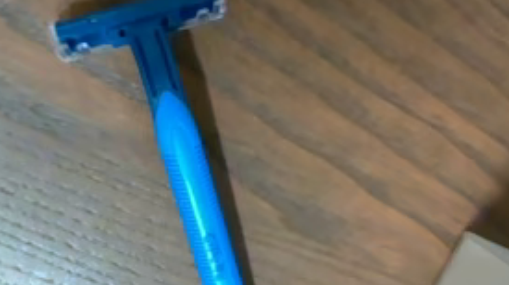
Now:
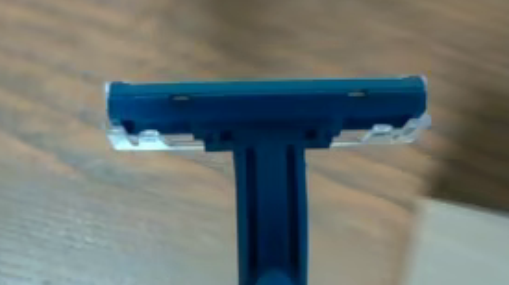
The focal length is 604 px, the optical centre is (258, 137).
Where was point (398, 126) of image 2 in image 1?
moved
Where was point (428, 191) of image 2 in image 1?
[475, 223]
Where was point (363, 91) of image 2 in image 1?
moved
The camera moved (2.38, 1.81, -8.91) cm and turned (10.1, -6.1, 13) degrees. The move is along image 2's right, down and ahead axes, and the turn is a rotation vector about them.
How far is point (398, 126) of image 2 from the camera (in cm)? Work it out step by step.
Match in image 1: it moved, so can't triangulate
Depth by eye ~ 9.1 cm
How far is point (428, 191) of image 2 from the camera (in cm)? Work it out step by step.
Match in image 1: (475, 223)
Lens distortion: small
With the camera's turn undone = (475, 223) rotated by (-10.1, 6.1, -13) degrees = (588, 278)
Disparity in x = 588 - 428 = 160 px
Pixels from centre = 588 - 258 = 330 px
Depth = (focal length * move right - pixels from centre * move ahead) / disparity = (604 * 2.38 - 330 * (-8.91)) / 160 = (1437.52 - (-2940.3)) / 160 = 4377.82 / 160 = 27.4 cm
